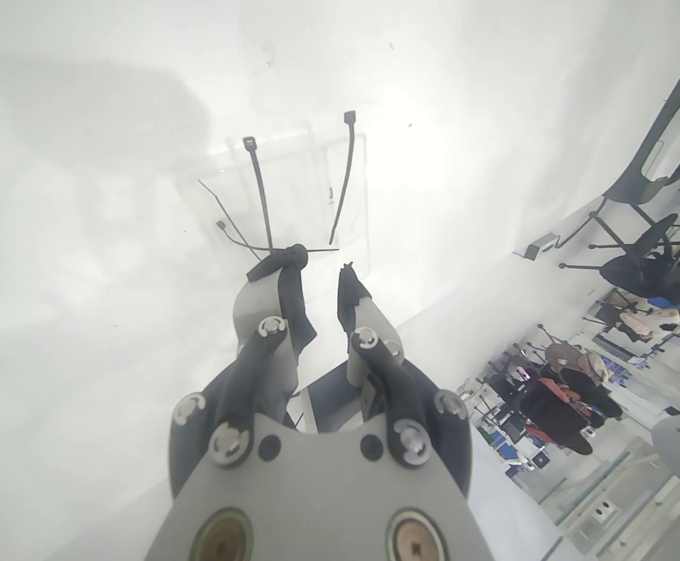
Relative to the camera, is pixel (115, 503) farther off than pixel (540, 169)? Yes or no? no
Please tell me the depth of pixel (475, 83) as seen from the camera. Roughly is fine. about 18 cm
Please tell me the depth of pixel (297, 121) as seen from the camera. Roughly is fine. about 14 cm
